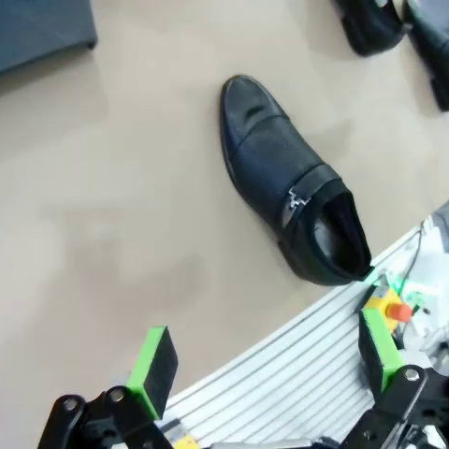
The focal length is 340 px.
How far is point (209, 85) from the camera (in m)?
0.378
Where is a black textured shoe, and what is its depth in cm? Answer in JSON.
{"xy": [295, 191], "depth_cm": 35.1}
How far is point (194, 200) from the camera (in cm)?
37.2
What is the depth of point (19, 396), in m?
0.268
